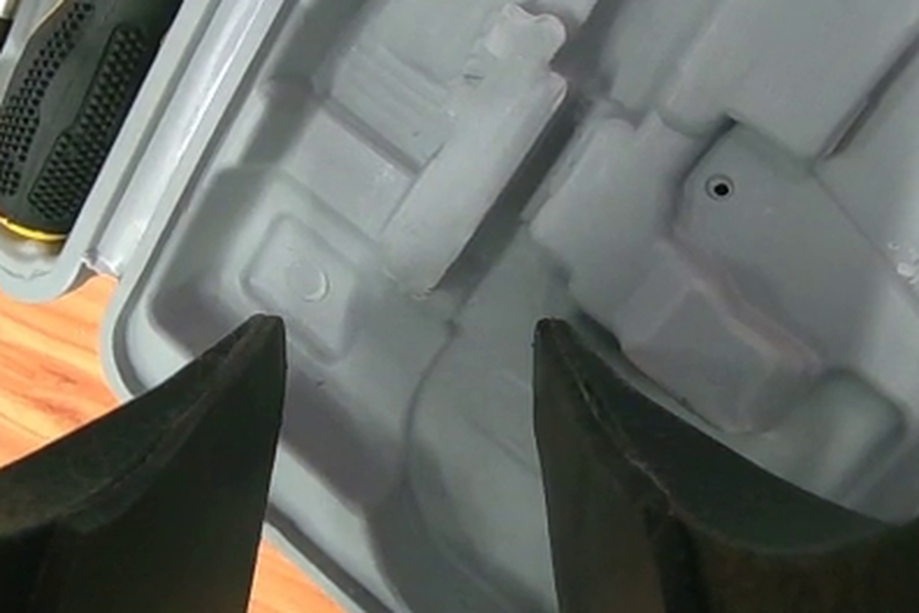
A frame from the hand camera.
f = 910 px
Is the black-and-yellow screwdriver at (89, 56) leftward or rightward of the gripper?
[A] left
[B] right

A

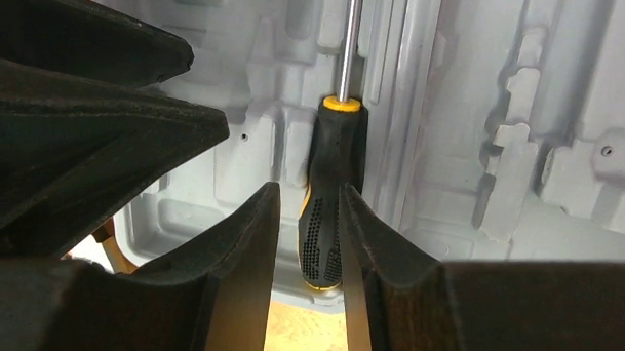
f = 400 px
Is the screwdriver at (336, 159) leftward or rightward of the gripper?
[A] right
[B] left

A

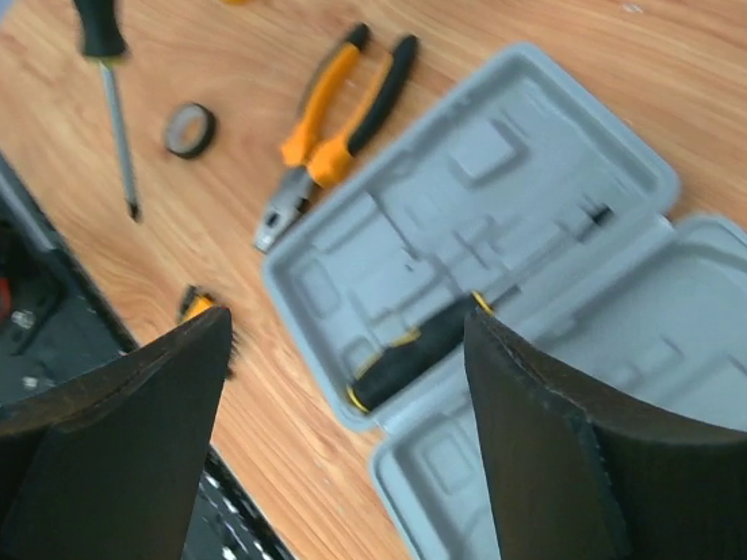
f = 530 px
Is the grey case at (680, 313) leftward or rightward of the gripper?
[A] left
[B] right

B

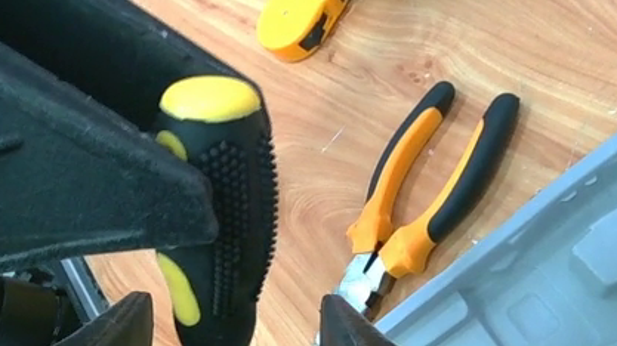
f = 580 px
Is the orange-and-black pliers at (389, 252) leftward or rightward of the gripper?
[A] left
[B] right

B

